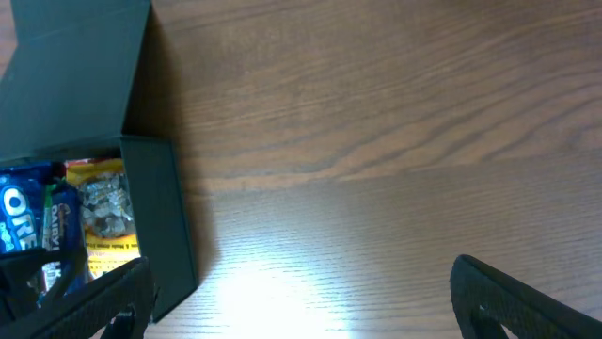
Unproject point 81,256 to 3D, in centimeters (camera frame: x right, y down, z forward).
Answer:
(-21.1, 8.7, 29.5)

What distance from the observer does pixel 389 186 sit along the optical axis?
31.3 cm

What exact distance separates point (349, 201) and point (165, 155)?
0.208 meters

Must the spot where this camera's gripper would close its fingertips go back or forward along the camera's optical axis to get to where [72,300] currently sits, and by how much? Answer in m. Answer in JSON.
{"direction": "back", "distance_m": 0.028}

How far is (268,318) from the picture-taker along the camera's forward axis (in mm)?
345

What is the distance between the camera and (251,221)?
344 mm

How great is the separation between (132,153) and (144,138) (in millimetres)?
25

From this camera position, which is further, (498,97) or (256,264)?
(256,264)

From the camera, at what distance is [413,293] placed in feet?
1.027

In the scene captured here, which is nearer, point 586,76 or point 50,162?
point 586,76

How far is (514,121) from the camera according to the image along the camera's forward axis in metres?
0.288

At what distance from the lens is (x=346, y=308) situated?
12.88 inches

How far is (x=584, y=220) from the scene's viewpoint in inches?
11.03

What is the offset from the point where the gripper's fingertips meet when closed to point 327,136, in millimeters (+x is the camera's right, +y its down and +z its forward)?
(32, -68, 229)

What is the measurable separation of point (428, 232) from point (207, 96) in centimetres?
28.0

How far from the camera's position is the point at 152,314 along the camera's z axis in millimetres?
277

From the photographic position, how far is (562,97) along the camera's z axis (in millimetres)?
280

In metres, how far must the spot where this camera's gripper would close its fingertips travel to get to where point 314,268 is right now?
0.249

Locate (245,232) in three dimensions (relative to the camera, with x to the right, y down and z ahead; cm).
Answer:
(-6.0, 7.3, 34.6)

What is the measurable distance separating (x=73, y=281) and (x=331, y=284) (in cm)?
25.3

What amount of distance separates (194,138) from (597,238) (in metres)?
0.415

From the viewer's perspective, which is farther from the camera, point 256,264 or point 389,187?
point 256,264

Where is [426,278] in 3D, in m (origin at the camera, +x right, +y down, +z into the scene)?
(0.131, 0.113, 0.310)

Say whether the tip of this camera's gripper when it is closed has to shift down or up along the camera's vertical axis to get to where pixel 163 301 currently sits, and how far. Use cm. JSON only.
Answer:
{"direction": "down", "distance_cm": 9.4}

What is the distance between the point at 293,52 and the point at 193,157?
16.4cm
